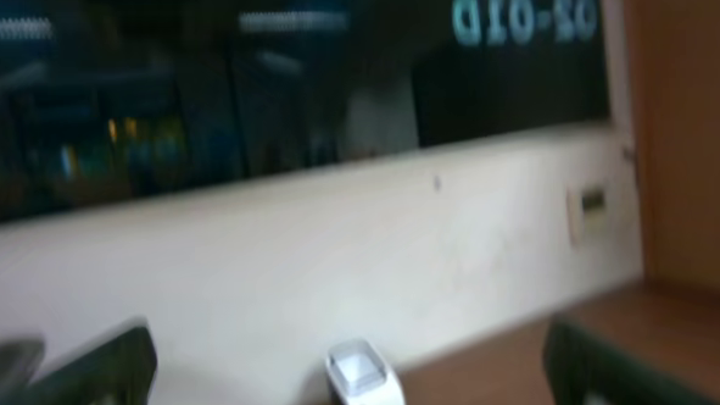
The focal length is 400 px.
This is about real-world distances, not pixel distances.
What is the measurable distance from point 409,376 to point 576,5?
0.88 meters

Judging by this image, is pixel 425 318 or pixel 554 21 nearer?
pixel 425 318

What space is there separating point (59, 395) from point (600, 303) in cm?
103.0

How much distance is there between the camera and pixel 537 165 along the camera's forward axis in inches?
34.10

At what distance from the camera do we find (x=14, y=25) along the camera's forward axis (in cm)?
50.5

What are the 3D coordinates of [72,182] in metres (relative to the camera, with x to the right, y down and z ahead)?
(-0.402, -0.028, 0.540)

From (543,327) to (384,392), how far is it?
0.42 metres

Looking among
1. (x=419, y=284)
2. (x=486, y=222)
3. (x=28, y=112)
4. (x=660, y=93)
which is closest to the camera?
(x=28, y=112)

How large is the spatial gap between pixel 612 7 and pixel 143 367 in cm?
117.8

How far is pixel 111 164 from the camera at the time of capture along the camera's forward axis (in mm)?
557

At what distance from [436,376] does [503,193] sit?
38.8 cm

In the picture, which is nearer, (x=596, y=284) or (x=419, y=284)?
(x=419, y=284)

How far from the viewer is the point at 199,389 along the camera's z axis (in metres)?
0.62

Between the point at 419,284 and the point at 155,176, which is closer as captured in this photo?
the point at 155,176

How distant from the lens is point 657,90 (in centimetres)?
93.3

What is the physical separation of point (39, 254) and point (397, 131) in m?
0.58

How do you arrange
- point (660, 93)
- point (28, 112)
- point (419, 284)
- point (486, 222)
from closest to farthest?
point (28, 112) < point (419, 284) < point (486, 222) < point (660, 93)

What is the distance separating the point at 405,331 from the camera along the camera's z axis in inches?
29.73

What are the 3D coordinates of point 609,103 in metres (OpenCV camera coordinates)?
(0.594, -0.237, 0.946)

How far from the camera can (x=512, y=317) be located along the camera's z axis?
0.86 metres

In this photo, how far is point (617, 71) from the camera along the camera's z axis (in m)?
0.95

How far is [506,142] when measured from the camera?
830mm

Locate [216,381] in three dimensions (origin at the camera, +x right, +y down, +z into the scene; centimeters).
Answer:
(-23.0, 28.6, 62.6)
